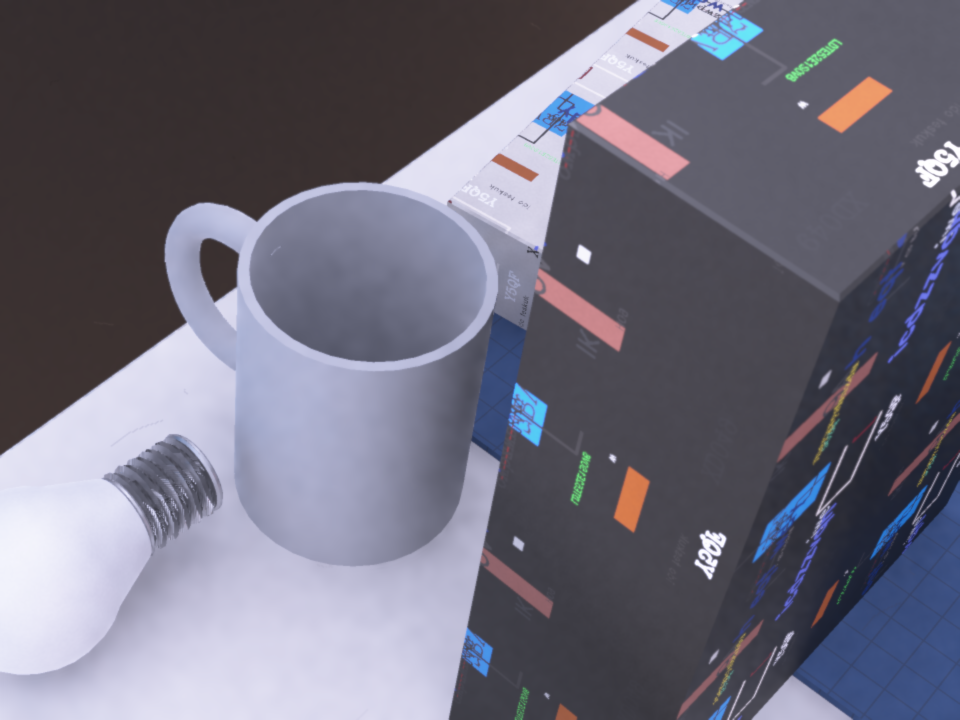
Prompt: Measure how far the bulb at x=90, y=549 and the mug at x=336, y=420 are from each other.
a: 7.1cm
b: 4.5cm
c: 2.9cm
d: 11.3cm
Response: a

Prompt: Measure how far pixel x=310, y=337 and pixel x=106, y=405 are from each other.
a: 6.7cm
b: 13.4cm
Response: a

Prompt: Measure how far pixel x=231, y=83 and pixel x=37, y=363 are from each other.
a: 18.7cm
b: 5.0cm
c: 36.2cm
d: 9.7cm
Response: a

Prompt: Measure how far pixel x=578, y=580 and pixel x=405, y=311 are from each other.
a: 14.8cm
b: 30.1cm
Response: a

